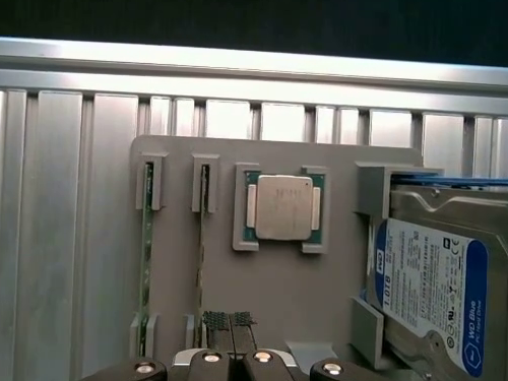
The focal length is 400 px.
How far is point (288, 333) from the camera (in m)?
0.28
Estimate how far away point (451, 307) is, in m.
0.19
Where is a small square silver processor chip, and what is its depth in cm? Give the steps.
Location: (283, 202)
Edges: (283, 240), (285, 176)
Size in the image = sqrt((285 - 283)^2 + (240 - 176)^2) = 64 px
Actual size ≈ 4.3 cm
Depth = focal length * actual size / size in the image = 400 * 4.3 / 64 = 26.9 cm
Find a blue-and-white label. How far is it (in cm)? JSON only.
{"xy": [430, 270], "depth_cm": 20.4}
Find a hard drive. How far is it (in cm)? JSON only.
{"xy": [452, 250], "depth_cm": 18.8}
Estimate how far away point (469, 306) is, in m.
0.17
